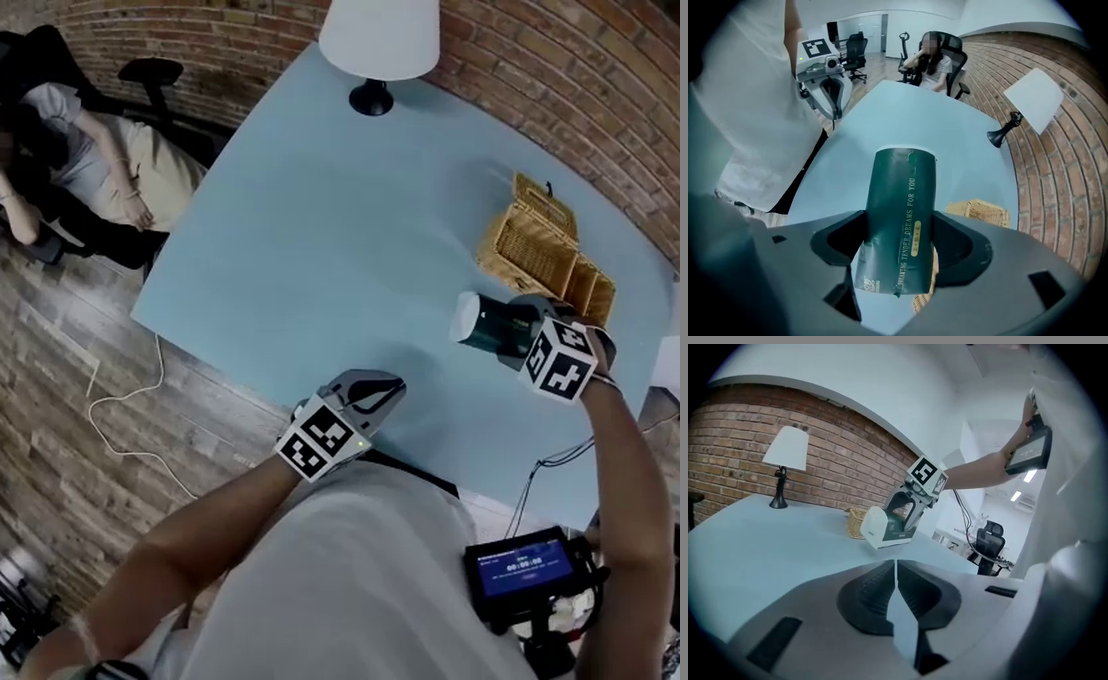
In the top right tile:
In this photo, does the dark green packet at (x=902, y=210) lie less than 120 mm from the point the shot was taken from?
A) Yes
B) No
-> A
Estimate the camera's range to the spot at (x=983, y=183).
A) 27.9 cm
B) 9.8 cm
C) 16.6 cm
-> A
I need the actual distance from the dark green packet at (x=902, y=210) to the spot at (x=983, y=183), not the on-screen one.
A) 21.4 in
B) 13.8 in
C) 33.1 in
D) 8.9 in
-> B
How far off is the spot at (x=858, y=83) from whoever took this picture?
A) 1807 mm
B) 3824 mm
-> A
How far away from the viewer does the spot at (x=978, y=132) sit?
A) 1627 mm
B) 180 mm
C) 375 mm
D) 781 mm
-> C
